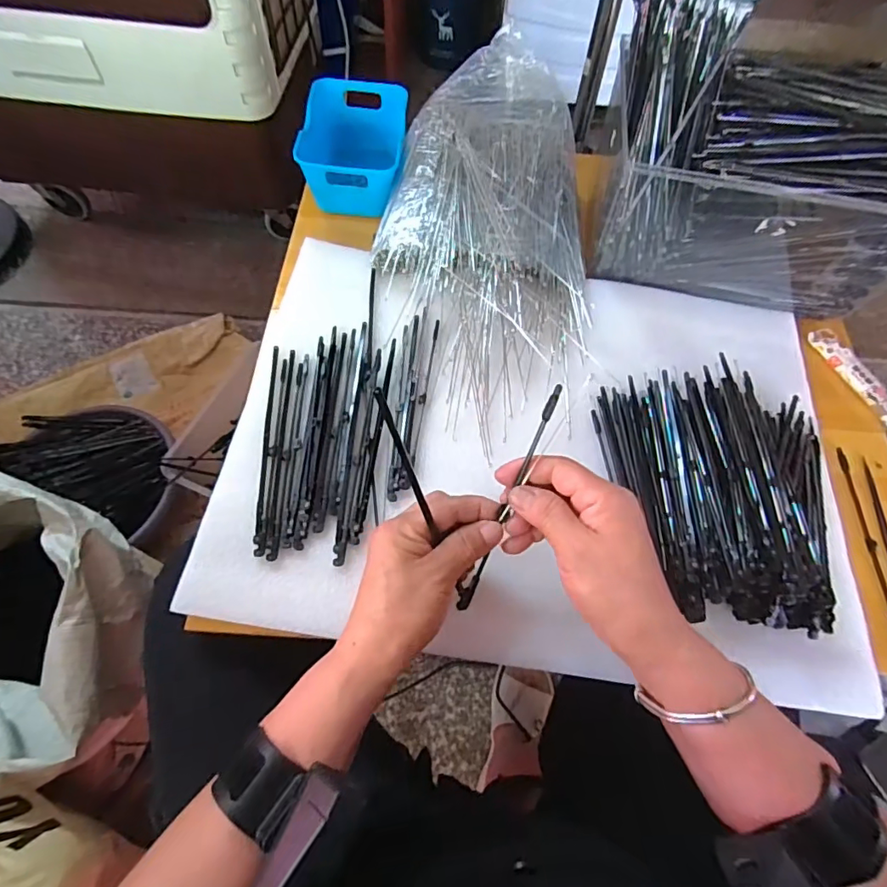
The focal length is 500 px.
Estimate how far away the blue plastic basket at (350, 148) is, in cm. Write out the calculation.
Edge pixels: (350, 79), (350, 216)
Actual size ≈ 15.1 cm
Size in the image = 216 - 79 = 137 px
Depth = focal length * actual size / size in the image = 500 * 15.1 / 137 = 55.1 cm
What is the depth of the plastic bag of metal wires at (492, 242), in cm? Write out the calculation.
Edge pixels: (456, 71), (489, 459)
Actual size ≈ 37.4 cm
Size in the image = sqrt((489 - 456)^2 + (459 - 71)^2) = 389 px
Depth = focal length * actual size / size in the image = 500 * 37.4 / 389 = 48.1 cm
